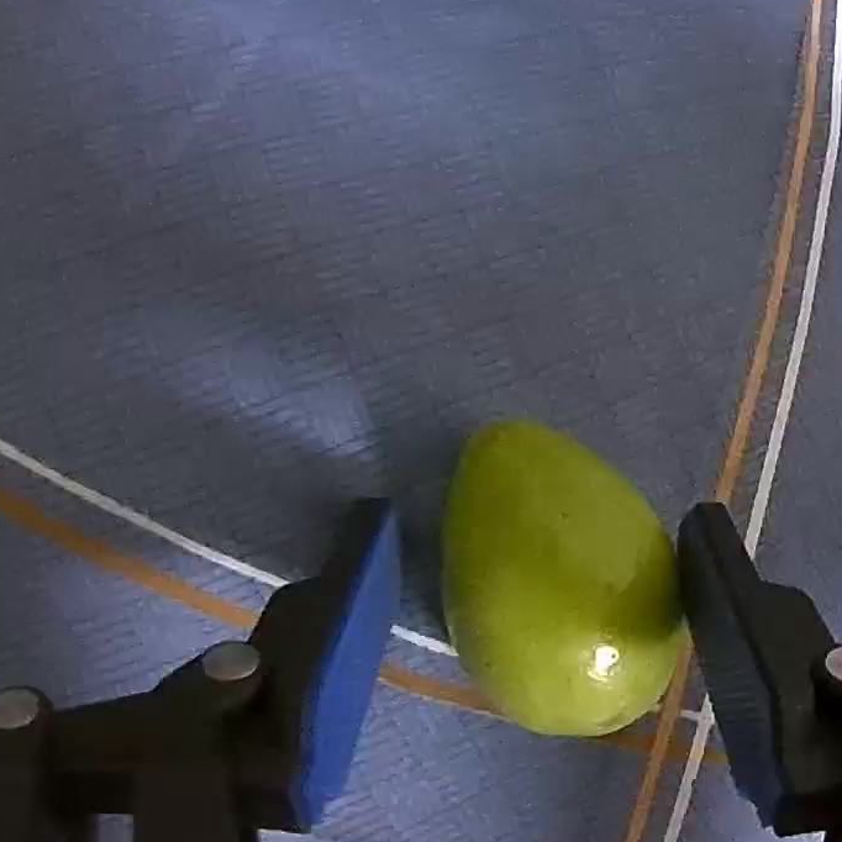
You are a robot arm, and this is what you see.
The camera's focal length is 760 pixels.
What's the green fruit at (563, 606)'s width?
I'd put it at 0.035 metres.

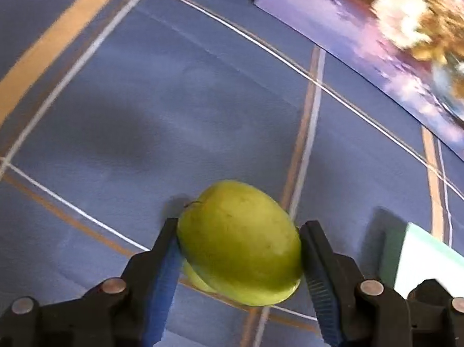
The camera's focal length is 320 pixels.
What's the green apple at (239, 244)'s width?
I'd put it at 0.044 metres.

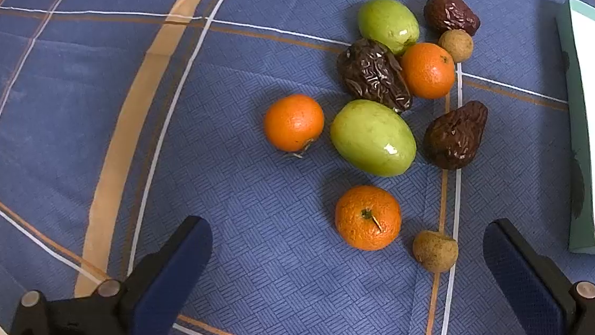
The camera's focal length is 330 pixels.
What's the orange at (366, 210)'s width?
I'd put it at 0.035 metres.

